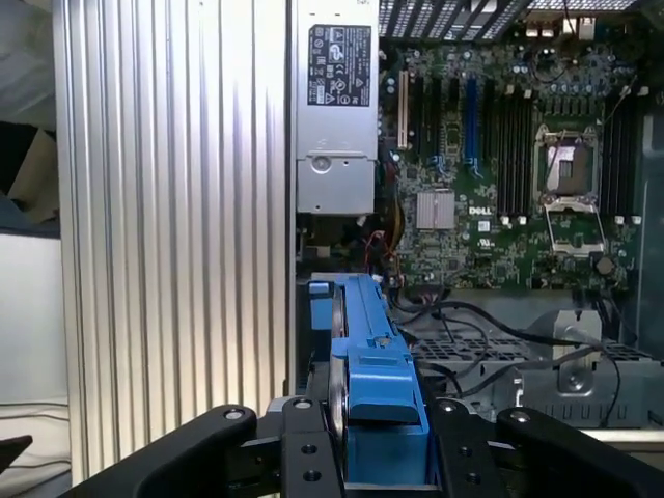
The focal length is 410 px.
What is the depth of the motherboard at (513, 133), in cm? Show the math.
Actual span ≈ 28.3 cm
Endpoints: (513, 45), (513, 288)
Span in pixels = 288 − 45 = 243 px
Depth = focal length × actual span ÷ span in pixels = 410 × 28.3 ÷ 243 = 47.7 cm
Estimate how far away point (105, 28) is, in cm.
48.4
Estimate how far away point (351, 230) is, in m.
0.419
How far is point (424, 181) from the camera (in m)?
0.473
